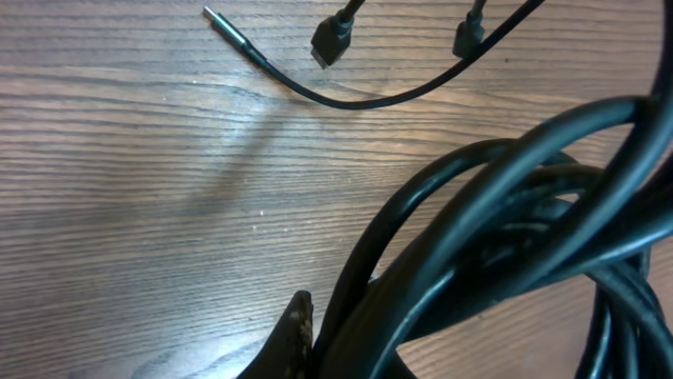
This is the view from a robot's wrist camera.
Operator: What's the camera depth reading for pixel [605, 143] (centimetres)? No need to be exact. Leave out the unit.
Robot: 36
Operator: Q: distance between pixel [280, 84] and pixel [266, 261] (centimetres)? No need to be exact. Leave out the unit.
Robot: 11
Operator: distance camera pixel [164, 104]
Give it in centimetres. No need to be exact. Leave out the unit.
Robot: 19
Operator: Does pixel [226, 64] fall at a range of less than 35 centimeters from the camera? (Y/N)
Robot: Y
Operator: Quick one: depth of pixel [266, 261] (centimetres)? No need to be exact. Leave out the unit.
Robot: 22
